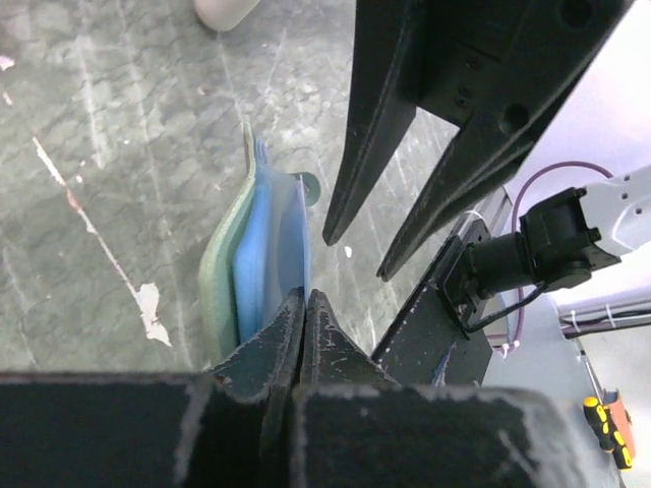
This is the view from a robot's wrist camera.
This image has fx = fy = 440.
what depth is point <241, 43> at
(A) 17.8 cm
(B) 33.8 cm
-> (B) 33.8 cm
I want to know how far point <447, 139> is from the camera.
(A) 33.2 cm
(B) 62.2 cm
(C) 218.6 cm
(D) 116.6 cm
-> (B) 62.2 cm
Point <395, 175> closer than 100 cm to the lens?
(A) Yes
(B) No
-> (A) Yes
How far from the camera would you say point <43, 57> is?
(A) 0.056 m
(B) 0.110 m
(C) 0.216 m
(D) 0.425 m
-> (C) 0.216 m
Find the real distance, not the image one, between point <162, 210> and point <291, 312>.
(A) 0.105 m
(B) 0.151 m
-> (B) 0.151 m
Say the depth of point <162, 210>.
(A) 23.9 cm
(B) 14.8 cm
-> (A) 23.9 cm
